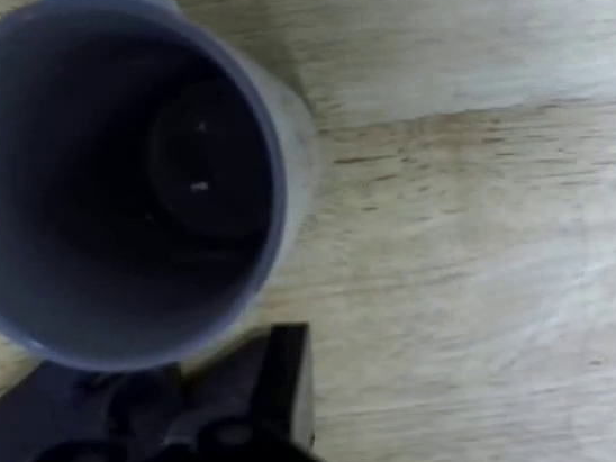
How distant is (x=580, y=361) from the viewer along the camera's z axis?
1.013 feet

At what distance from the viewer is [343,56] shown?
303mm

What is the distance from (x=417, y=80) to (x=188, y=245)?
0.102m

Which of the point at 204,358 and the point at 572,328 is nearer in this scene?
the point at 572,328

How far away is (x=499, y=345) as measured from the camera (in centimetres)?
31.2

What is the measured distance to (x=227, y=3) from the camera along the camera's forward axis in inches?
12.04

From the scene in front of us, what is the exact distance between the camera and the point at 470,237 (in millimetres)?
307

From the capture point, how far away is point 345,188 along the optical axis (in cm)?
31.1

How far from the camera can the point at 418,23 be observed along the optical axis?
0.297 meters

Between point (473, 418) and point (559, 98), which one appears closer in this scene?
point (559, 98)

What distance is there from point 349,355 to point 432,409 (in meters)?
0.039

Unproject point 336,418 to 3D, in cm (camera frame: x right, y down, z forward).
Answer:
(1.2, 7.5, 32.7)

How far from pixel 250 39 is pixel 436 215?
94 mm

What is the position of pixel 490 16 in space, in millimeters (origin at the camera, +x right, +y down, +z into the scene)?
(66, -77, 293)

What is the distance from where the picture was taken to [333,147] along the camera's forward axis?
309mm

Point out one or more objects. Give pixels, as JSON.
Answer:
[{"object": "mug", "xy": [109, 175]}]
